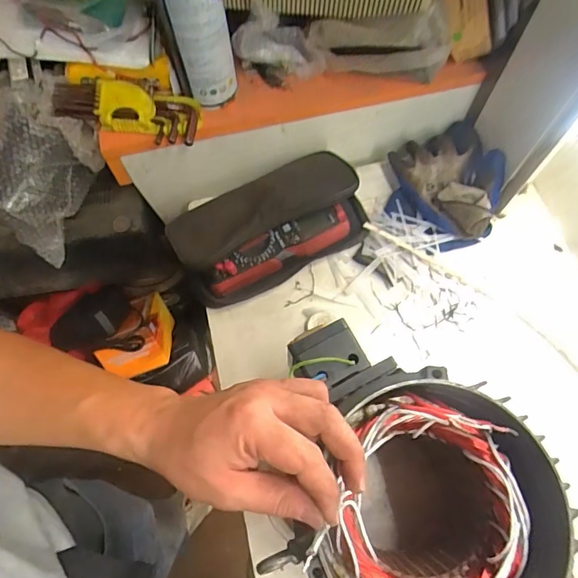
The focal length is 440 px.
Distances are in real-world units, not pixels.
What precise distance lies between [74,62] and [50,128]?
0.253 feet

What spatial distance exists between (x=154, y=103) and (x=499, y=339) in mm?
484

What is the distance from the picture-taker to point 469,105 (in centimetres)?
57.0

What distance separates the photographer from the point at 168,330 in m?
0.822

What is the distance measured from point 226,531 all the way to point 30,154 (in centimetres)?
101.7

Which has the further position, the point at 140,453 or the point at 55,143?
the point at 55,143

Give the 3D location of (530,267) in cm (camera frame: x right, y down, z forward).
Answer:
(31.3, -2.7, 57.1)

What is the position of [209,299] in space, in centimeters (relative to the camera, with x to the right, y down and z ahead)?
(-9.6, 1.2, 53.5)

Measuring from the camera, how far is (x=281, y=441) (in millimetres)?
253

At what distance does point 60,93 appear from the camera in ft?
1.665

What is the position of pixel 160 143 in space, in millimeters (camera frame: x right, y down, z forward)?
(-146, -166, 500)

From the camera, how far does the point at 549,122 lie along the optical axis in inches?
18.34

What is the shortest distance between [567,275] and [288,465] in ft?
1.572

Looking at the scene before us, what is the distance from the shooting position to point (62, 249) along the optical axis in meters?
0.597

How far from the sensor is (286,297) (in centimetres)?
54.4

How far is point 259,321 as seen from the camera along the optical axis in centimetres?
53.6

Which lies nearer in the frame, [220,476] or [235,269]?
[220,476]

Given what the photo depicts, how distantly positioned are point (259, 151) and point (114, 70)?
0.187 metres

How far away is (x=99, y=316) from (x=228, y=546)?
74.1 centimetres

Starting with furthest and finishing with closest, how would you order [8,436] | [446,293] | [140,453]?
[446,293]
[8,436]
[140,453]

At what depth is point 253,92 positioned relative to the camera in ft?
1.741

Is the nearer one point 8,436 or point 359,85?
point 8,436

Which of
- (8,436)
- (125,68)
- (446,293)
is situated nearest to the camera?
(8,436)
